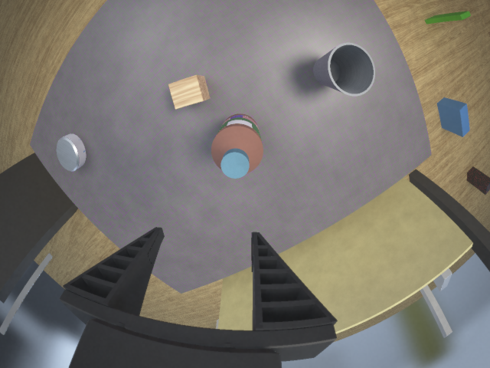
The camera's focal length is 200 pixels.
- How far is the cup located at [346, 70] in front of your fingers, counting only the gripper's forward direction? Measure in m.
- 0.243 metres
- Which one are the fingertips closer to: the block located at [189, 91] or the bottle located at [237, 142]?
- the bottle
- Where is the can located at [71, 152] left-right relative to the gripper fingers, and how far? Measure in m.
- left: 0.363 metres
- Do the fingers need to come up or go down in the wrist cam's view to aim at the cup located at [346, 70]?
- up
